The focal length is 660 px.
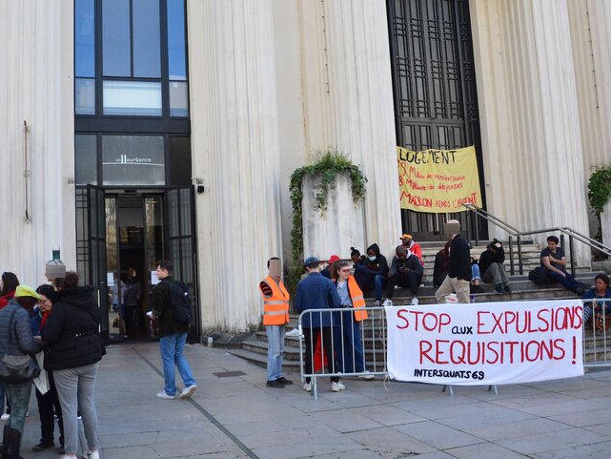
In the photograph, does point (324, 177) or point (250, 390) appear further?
point (324, 177)

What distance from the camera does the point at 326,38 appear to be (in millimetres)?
16285

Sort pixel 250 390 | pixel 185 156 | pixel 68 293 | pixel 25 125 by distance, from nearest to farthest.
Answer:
pixel 68 293
pixel 250 390
pixel 25 125
pixel 185 156

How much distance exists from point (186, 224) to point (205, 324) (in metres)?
2.40

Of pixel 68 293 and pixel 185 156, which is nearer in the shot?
pixel 68 293

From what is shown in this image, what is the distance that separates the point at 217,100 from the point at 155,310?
771 cm

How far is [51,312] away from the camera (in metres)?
5.86

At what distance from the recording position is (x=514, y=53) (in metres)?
18.7

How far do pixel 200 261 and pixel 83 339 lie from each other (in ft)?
31.3

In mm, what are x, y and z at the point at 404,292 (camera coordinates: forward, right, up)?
(13370, 1956, -1250)

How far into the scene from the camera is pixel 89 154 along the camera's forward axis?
1525cm

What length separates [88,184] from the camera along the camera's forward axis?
1454cm

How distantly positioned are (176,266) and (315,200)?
3810 mm

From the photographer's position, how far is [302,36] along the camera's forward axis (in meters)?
16.8

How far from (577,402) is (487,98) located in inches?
494

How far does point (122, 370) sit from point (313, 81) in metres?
8.72

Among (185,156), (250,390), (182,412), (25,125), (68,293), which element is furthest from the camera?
(185,156)

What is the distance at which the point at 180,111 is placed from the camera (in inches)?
632

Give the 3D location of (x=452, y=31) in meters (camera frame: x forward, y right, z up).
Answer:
(19.54, 4.23, 5.75)

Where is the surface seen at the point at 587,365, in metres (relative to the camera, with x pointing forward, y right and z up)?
(9.32, 3.82, -1.85)

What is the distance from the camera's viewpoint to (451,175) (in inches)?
728

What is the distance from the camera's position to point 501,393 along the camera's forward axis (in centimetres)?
883

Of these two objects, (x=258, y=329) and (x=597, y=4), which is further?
(x=597, y=4)
